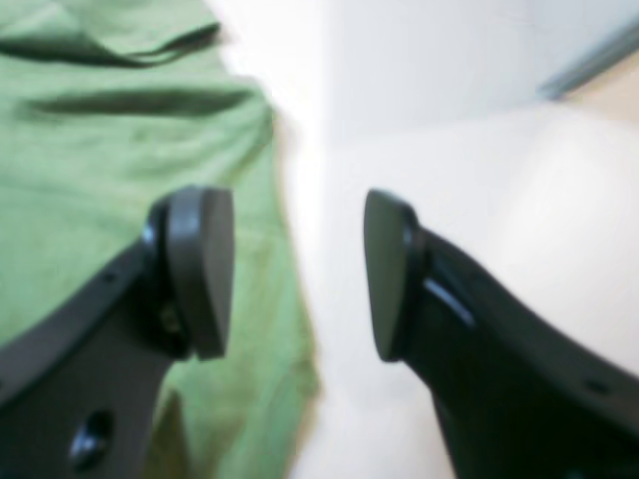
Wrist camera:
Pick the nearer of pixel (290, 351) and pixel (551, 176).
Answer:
pixel (290, 351)
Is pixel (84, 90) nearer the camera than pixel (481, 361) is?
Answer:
Nope.
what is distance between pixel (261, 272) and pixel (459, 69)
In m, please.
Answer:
0.206
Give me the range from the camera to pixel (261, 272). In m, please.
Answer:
0.239
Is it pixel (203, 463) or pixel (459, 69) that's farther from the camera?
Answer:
pixel (459, 69)
